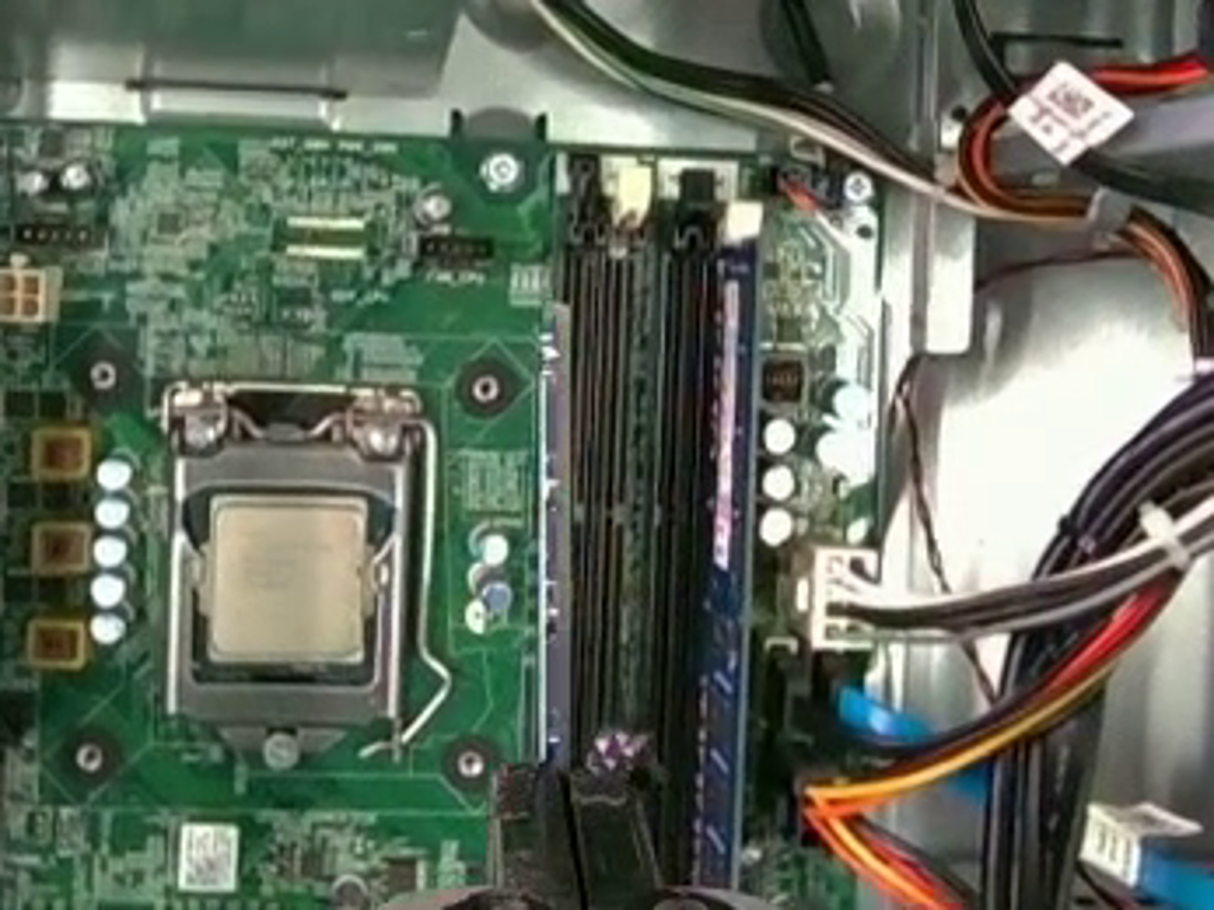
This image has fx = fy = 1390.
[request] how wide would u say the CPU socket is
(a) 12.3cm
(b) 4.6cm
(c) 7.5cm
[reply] b
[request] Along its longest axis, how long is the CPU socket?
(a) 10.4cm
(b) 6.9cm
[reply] b
